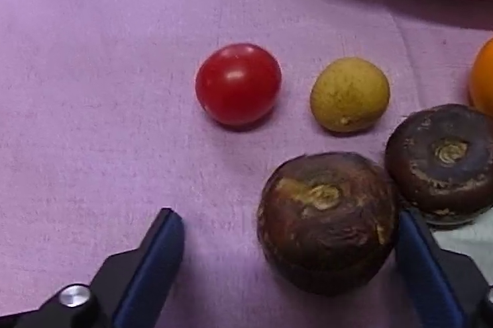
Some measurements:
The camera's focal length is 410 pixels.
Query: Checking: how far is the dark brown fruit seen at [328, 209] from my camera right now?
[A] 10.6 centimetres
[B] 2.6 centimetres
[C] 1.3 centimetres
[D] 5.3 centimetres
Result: A
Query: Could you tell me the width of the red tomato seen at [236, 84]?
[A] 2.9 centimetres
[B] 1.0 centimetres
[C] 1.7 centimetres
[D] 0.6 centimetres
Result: A
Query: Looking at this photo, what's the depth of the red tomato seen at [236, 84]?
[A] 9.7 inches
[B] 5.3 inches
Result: B
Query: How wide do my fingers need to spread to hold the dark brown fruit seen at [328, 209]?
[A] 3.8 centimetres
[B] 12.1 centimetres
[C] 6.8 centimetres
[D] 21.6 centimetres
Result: A
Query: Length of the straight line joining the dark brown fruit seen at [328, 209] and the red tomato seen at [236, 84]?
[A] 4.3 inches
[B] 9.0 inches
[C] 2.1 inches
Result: C
